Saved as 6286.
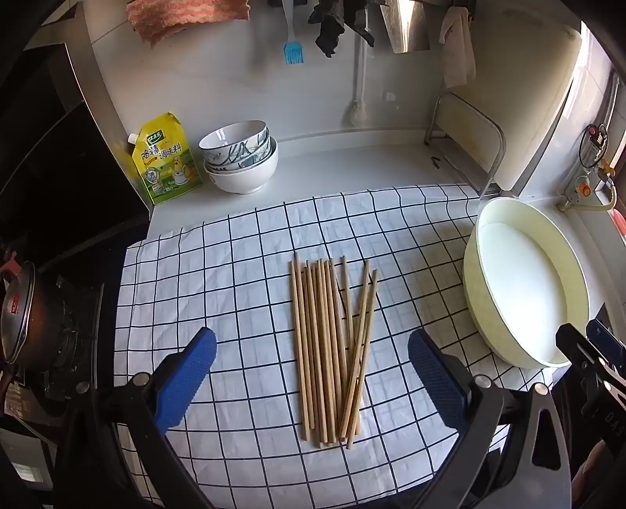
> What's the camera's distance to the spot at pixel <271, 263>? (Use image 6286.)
The spot at pixel <271, 263> sits about 34.3cm away.
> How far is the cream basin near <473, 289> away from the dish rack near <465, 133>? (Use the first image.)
It comes to 33.9cm.
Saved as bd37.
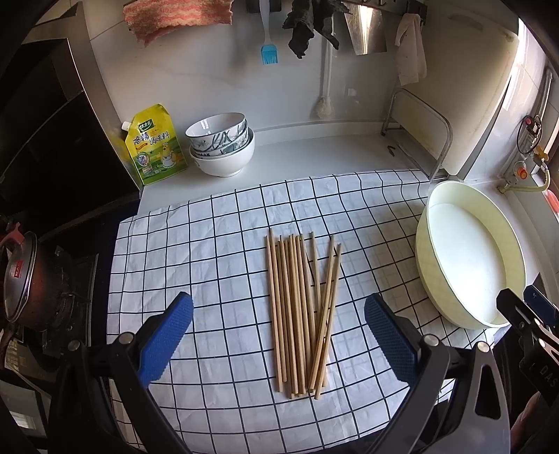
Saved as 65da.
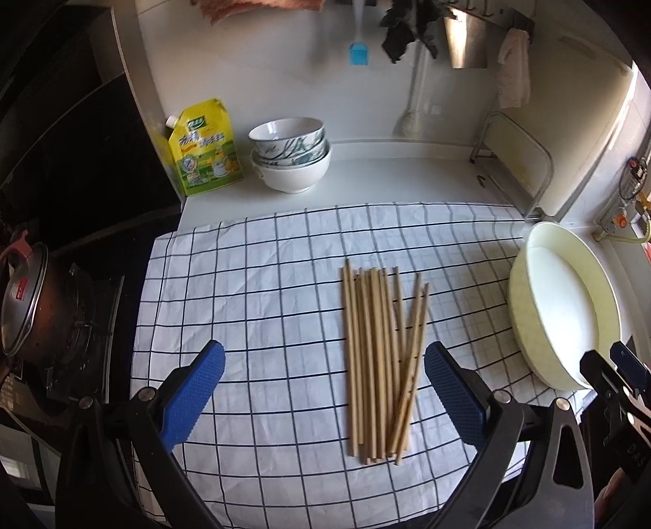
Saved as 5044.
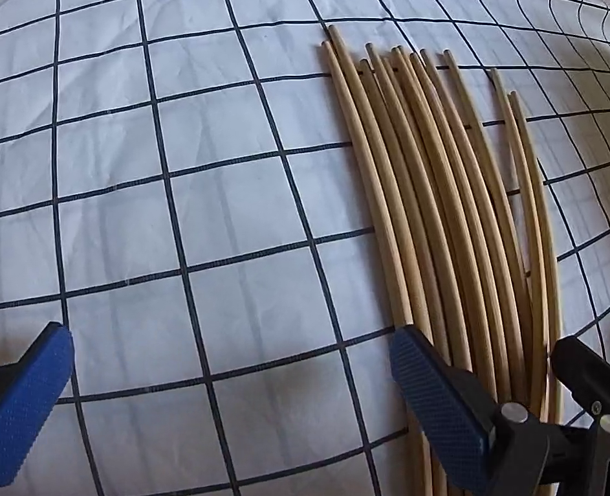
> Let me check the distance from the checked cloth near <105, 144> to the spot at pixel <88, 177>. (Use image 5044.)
Close to 1.6cm.
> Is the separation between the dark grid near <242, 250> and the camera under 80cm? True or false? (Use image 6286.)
True.
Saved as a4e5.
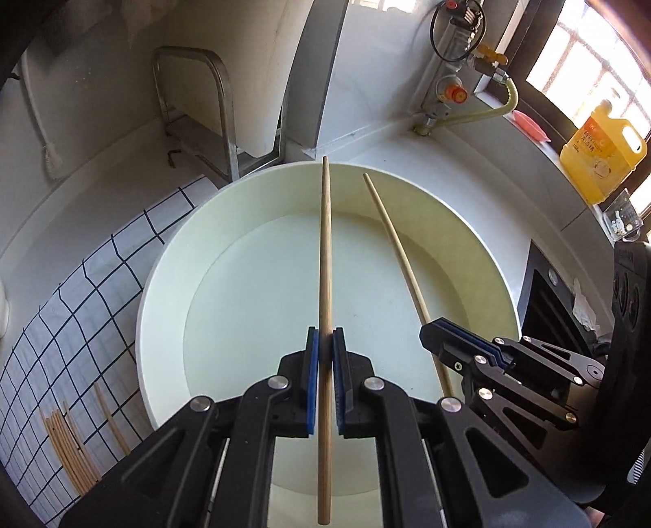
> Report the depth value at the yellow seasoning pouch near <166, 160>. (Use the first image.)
Looks like 38.9cm.
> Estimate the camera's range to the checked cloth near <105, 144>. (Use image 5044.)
About 14.5cm.
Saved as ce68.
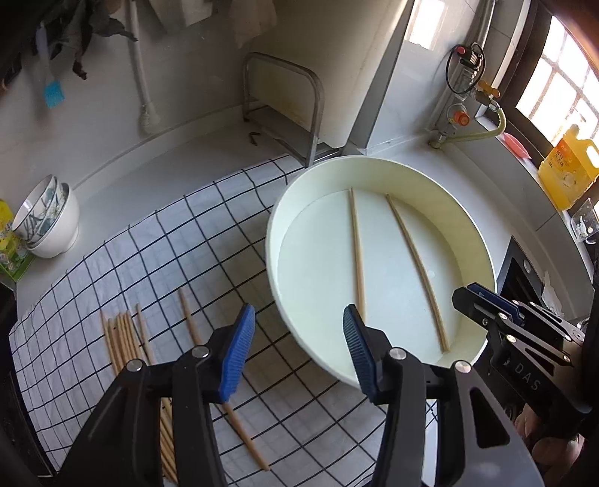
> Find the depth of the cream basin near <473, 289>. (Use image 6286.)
The depth is 26.1cm.
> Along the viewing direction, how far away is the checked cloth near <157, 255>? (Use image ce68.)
I'd say 26.7cm.
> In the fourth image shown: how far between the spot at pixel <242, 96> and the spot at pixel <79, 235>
Estimated: 9.1cm.
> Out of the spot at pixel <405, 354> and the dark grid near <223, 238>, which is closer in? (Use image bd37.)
Closer: the spot at pixel <405, 354>
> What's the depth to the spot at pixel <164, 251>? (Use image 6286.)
Close to 35.8cm.
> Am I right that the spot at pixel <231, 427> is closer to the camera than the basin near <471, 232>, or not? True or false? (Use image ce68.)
True.
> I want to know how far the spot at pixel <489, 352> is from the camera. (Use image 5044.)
Roughly 14.3cm.
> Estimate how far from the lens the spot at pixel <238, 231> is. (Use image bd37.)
Close to 36.0cm.
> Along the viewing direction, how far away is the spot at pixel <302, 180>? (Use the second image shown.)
I'd say 38.6cm.
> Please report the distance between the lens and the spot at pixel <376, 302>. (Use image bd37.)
9.7cm.
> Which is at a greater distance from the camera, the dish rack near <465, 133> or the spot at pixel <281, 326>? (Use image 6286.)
the dish rack near <465, 133>
